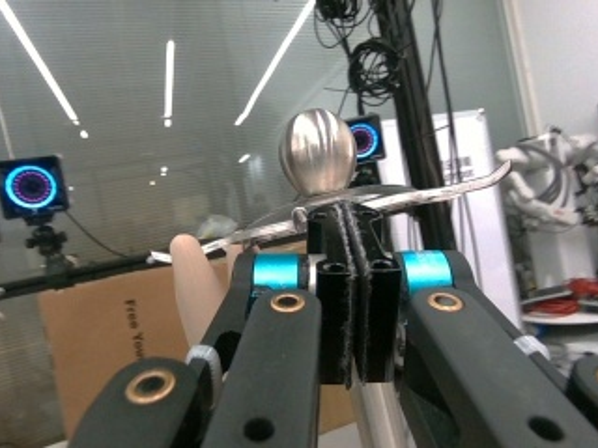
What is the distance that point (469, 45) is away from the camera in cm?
315.8

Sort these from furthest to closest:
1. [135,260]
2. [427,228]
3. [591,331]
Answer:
[591,331], [427,228], [135,260]

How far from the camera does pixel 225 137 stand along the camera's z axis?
9.065 ft

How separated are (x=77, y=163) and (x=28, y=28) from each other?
2.668 ft

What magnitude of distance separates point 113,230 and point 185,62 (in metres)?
1.188

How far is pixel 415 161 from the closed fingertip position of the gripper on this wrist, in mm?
1215

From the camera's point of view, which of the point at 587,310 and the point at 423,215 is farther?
the point at 587,310

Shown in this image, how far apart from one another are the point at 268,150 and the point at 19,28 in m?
1.621

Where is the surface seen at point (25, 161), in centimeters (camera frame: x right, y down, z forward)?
(-59.2, -13.5, 87.2)

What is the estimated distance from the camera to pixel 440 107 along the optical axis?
2086mm

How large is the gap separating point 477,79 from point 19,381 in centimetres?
372.7

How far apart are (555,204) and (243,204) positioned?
1957 millimetres

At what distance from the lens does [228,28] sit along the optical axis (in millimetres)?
2760

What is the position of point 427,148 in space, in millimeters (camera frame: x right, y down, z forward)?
(392, -232, 1242)

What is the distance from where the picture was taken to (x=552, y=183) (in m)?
2.475

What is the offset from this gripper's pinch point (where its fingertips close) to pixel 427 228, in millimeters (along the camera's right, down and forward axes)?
(392, 8, 1161)

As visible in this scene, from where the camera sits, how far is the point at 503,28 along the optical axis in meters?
3.285

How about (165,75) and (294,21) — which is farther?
(294,21)

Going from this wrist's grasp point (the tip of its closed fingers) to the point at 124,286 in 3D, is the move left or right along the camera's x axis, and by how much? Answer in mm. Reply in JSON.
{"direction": "left", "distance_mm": 737}

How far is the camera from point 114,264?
103.1cm

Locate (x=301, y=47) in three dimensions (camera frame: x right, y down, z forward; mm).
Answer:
(20, -1286, 2945)

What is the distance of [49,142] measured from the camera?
2.381 m

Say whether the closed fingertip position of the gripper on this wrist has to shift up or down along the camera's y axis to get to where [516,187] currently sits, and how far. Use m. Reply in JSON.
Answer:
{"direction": "up", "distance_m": 0.223}

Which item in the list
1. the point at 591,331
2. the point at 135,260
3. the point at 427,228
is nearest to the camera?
the point at 135,260

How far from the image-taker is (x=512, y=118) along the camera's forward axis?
3264 millimetres

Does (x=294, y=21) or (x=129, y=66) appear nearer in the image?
(x=129, y=66)

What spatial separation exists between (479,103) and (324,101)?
1230 mm
